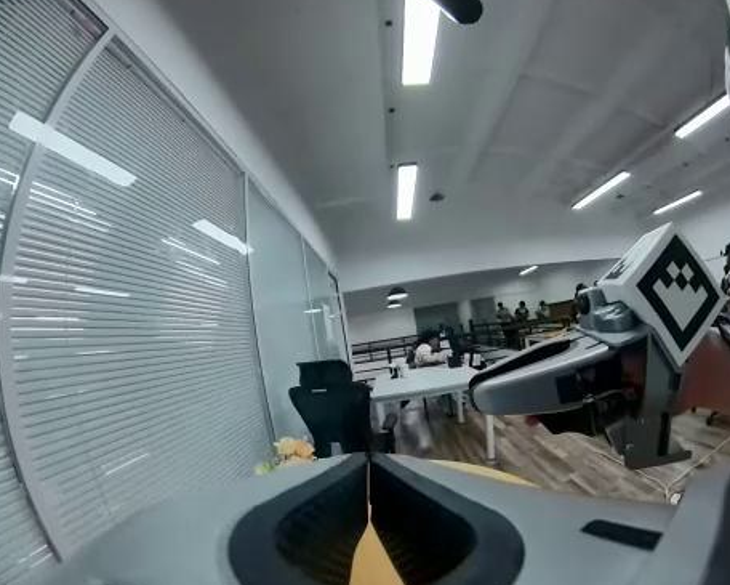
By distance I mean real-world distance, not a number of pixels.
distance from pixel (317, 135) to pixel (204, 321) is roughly 2.5 m
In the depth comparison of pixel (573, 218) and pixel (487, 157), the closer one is pixel (487, 157).
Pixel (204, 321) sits 0.9 m from the camera.
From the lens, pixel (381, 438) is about 1.5 m away.
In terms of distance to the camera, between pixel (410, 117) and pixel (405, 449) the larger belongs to pixel (410, 117).
